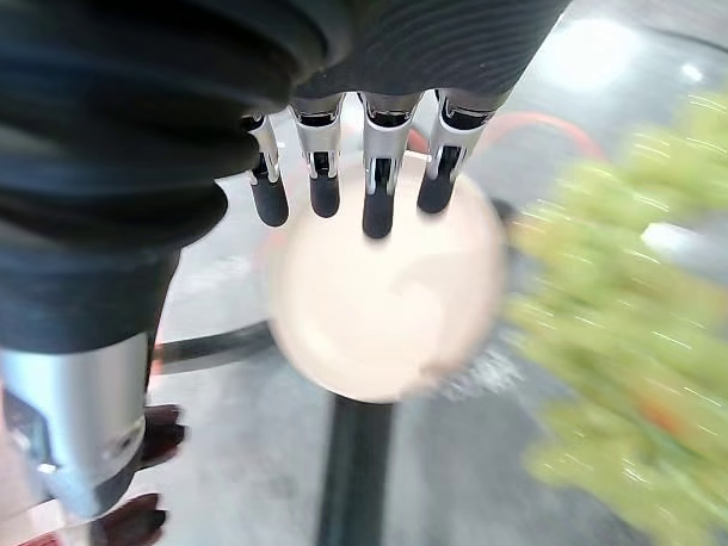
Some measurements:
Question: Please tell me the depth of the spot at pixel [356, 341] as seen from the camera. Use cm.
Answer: 30.8 centimetres, roughly.

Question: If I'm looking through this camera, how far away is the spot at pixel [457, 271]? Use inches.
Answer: Its depth is about 10.8 inches.

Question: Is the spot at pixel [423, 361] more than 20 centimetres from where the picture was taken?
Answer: yes

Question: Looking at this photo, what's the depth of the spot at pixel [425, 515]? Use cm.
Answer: About 29.8 centimetres from the camera.

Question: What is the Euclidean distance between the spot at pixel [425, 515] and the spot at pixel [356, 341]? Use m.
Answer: The distance is about 0.149 metres.

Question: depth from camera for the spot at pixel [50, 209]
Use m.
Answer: About 0.045 metres.

